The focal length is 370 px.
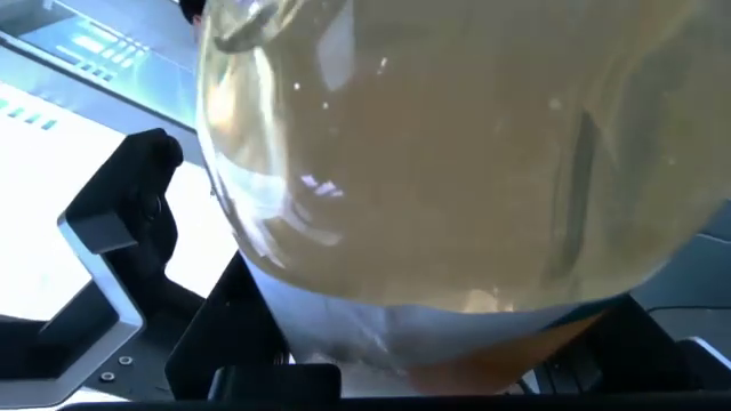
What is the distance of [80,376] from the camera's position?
0.183 meters
